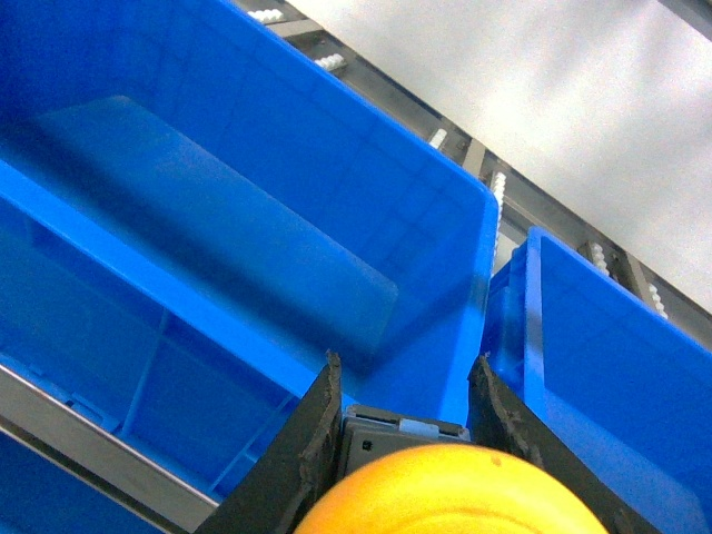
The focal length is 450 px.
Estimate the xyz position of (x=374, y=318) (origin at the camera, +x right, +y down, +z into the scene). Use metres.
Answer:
(0.011, 0.044, 0.481)

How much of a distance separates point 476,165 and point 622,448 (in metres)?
0.607

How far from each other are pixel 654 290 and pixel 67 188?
117.1 cm

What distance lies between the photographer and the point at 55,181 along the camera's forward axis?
40.1cm

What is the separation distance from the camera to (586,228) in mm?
1079

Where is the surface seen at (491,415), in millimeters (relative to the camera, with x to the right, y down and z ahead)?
(23, 25, 81)

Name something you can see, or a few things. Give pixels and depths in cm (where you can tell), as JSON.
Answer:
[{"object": "yellow button", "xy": [444, 496], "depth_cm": 5.9}, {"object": "steel rail", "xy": [89, 446]}, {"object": "blue crate", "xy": [224, 224], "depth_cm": 47.0}, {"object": "grey switch block", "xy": [401, 428], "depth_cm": 9.4}]

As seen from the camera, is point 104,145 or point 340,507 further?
point 104,145

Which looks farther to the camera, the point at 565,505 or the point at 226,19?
the point at 226,19

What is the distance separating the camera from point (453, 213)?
17.99 inches

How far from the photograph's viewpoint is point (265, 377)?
18.4 centimetres

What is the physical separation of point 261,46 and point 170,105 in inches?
5.30

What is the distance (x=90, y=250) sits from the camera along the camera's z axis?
0.577ft

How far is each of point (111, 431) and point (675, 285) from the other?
4.011ft

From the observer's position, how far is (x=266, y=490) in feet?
0.207

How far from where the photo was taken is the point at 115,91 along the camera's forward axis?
1.630ft

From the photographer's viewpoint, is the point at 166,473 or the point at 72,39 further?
the point at 72,39

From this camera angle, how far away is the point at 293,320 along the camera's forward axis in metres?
0.437
